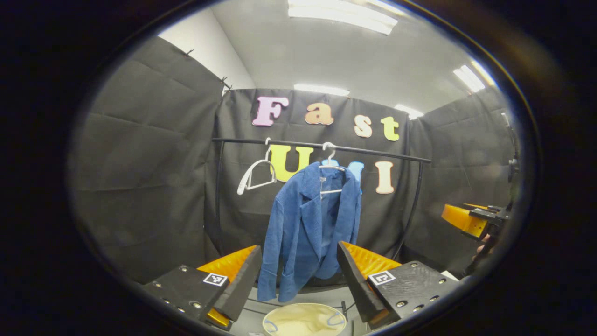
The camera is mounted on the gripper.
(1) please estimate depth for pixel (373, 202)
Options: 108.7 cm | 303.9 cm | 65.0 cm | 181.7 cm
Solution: 108.7 cm
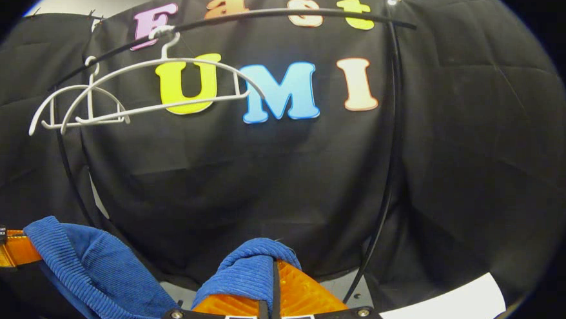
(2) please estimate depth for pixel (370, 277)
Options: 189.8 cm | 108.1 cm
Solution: 108.1 cm
